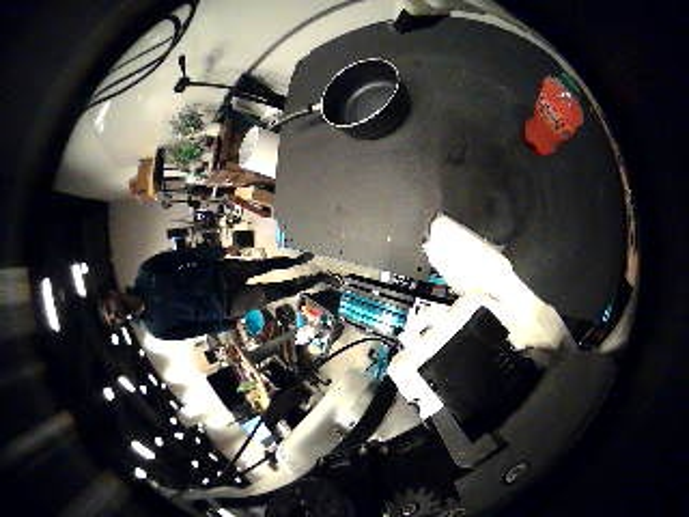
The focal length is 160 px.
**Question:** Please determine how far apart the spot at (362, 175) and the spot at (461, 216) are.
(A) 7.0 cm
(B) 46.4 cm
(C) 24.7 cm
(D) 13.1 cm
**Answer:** C

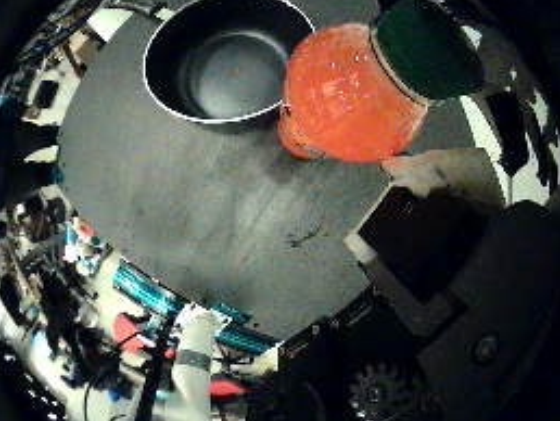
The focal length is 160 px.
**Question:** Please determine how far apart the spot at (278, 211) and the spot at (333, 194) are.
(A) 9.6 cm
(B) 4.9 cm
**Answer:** A

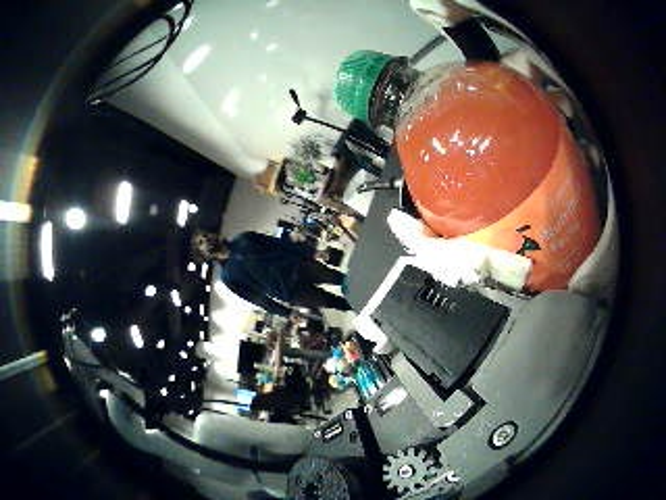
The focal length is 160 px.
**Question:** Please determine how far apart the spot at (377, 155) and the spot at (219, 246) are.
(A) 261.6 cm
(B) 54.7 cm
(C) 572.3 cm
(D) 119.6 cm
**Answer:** D

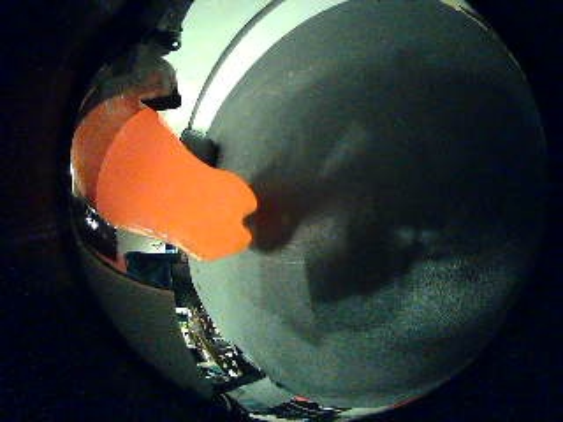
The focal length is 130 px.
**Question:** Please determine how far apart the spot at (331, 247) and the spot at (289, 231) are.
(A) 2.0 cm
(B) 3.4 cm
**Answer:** B

